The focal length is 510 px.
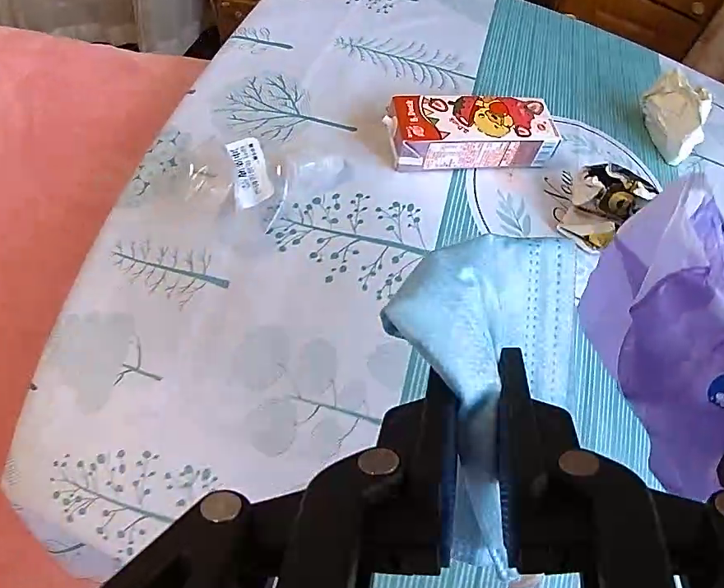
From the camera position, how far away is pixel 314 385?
1.043 feet

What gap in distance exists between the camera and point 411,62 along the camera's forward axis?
455 millimetres

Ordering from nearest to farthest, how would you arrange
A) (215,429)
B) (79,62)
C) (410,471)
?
(410,471)
(215,429)
(79,62)

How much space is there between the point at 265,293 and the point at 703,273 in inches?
10.56

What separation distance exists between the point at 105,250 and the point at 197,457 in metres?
0.16

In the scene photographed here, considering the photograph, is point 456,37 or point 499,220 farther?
point 456,37

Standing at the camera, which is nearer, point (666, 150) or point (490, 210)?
point (490, 210)

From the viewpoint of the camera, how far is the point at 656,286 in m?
0.15

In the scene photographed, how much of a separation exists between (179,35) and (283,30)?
38.47 inches

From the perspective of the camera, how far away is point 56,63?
1.919 ft

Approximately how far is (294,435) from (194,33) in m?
1.32

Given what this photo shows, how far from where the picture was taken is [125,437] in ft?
0.95

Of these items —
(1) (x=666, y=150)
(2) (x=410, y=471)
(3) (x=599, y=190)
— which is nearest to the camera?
(2) (x=410, y=471)

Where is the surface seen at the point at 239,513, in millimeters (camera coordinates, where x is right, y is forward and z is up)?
(-20, 72, -34)

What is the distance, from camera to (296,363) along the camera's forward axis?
0.32m

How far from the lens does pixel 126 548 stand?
26.0cm

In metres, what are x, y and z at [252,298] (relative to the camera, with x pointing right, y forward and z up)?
(-0.075, 0.339, -0.004)

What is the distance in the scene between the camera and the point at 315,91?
0.42 meters

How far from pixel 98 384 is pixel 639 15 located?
1160 mm

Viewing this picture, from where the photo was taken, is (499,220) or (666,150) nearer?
(499,220)

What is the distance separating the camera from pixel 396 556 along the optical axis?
7.1 centimetres

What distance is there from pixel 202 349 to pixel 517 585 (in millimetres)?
247

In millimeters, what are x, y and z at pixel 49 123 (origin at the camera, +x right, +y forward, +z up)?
(-417, 540, 198)
